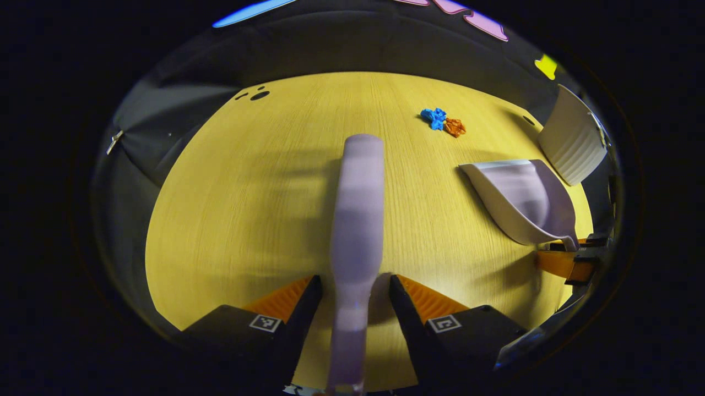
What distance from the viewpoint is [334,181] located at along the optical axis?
184 mm

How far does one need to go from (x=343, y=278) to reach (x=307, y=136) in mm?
206

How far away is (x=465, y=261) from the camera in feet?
0.453

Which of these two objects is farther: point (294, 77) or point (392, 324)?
point (294, 77)

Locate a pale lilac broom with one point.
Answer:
(357, 208)

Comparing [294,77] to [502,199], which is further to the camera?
[294,77]

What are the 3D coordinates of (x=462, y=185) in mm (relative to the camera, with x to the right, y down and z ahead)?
(132, -23, 179)

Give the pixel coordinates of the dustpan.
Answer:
(522, 203)

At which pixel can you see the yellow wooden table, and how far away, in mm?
(248, 208), 171 mm

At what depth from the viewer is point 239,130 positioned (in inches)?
9.55

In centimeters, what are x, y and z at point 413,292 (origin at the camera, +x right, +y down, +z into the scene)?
(4.3, 7.1, 10.1)

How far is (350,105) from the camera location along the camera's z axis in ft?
0.840

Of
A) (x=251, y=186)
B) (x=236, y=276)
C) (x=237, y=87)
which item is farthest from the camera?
(x=237, y=87)

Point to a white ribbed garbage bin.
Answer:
(573, 141)

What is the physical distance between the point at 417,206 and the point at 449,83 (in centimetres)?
49.8

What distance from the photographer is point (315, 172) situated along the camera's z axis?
0.190 m

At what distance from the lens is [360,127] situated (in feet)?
0.742

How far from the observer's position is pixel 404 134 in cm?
21.9

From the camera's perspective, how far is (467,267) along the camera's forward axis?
0.135 metres

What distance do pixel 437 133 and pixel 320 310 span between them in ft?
0.944

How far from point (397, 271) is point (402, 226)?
48mm
